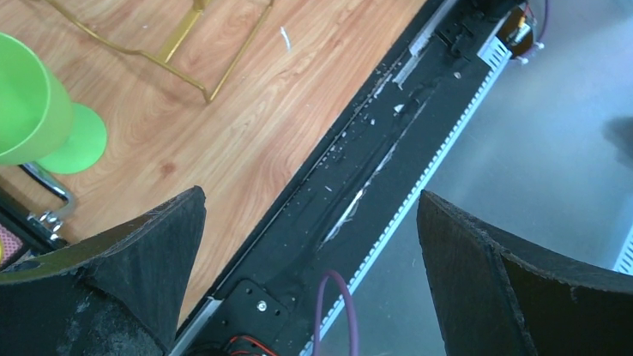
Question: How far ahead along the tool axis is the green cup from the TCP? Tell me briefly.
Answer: 13.2 centimetres.

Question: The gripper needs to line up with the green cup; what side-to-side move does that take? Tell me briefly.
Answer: That's 24.9 centimetres left.

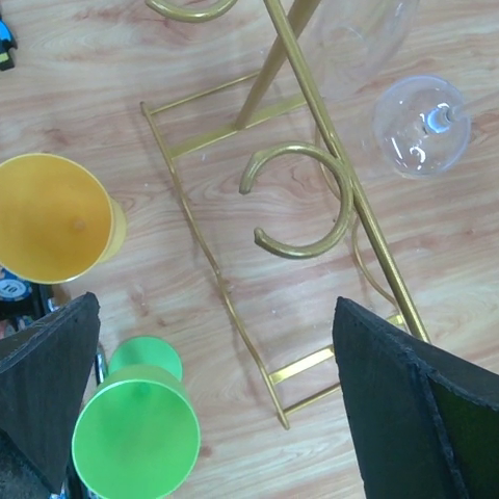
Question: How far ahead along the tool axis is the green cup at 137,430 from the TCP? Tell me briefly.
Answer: 3.4 centimetres.

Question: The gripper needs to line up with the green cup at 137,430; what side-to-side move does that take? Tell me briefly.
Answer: That's 6.3 centimetres left.

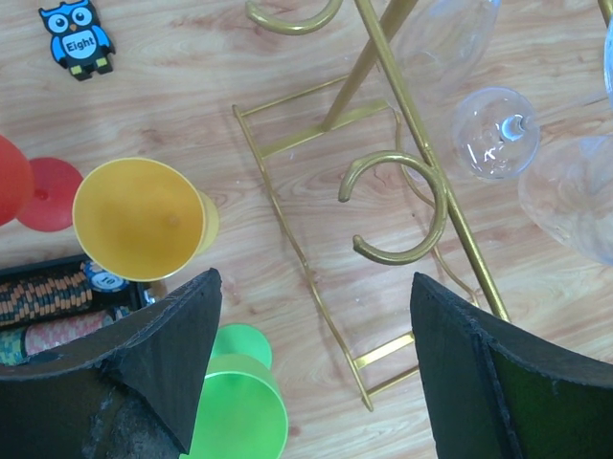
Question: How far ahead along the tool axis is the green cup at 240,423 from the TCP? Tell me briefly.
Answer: 1.1 centimetres.

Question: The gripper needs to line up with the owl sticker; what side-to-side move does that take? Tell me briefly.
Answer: That's 23.0 centimetres left.

